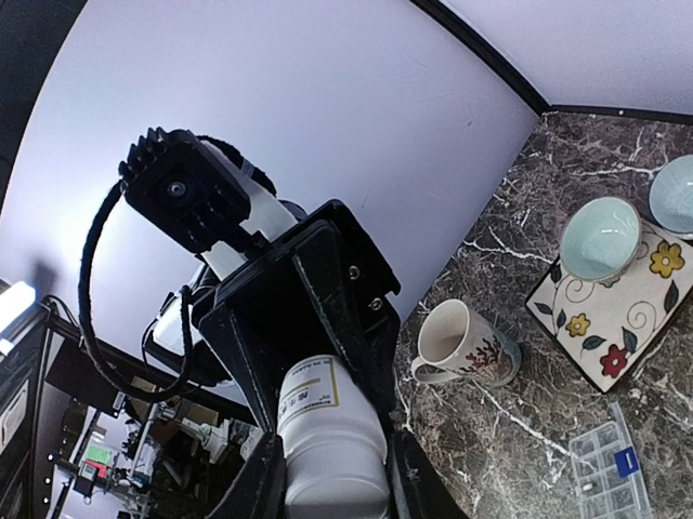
Q: depth check: the spot at (486,255) beyond the spot at (651,282)?
A: Yes
Q: Looking at this photo, what's the depth of the spot at (336,476)? Reply in plain English.
A: The distance from the camera to the spot at (336,476) comes out to 7.8 centimetres.
Q: Now find how far the spot at (222,77) is from the spot at (651,282). Reply in plain English.
A: The actual distance between the spot at (651,282) and the spot at (222,77) is close to 75.5 centimetres.
Q: What's the spatial distance between the spot at (441,85) and the spot at (336,476)? Reply in plain English.
A: A straight line from the spot at (441,85) to the spot at (336,476) would be 76.6 centimetres long.
Q: the depth at the spot at (441,85)? Reply in plain English.
A: The image puts the spot at (441,85) at a depth of 68.7 centimetres.
Q: What distance separates the spot at (628,136) from the camera? Reply in plain English.
A: The spot at (628,136) is at a depth of 45.3 centimetres.
Q: Distance of the spot at (295,21) from camera < 100 centimetres?
A: Yes
Q: The spot at (222,77) is how far from the camera? Reply in plain English.
A: In this image, the depth of the spot at (222,77) is roughly 61.7 centimetres.
